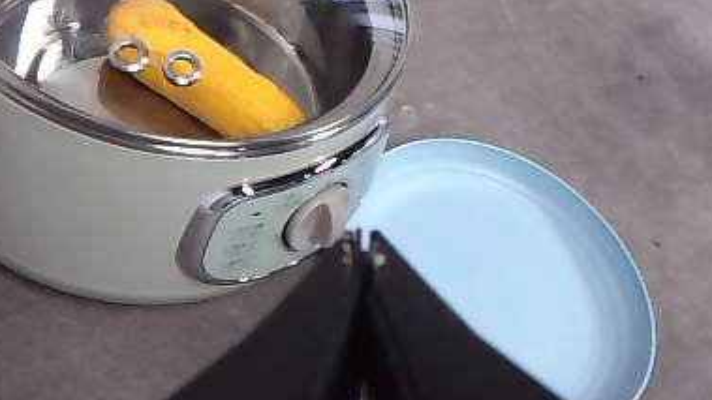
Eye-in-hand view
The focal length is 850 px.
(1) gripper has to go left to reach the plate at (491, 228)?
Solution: No.
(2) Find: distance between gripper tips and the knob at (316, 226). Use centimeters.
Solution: 27.6 centimeters.
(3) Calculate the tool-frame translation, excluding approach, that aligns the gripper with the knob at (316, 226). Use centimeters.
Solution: Left by 2.1 centimeters, down by 13.2 centimeters.
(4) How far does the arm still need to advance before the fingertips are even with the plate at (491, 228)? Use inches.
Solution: 14.6 inches.
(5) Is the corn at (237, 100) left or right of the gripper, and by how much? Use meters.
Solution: Left by 0.066 meters.
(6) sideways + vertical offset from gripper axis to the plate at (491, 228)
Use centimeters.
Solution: Right by 8.4 centimeters, down by 20.7 centimeters.
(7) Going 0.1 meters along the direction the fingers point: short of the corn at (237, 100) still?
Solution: Yes.
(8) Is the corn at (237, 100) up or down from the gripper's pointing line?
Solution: Down.
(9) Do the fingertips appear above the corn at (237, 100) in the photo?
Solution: No.
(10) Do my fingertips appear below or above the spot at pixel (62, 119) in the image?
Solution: Below.
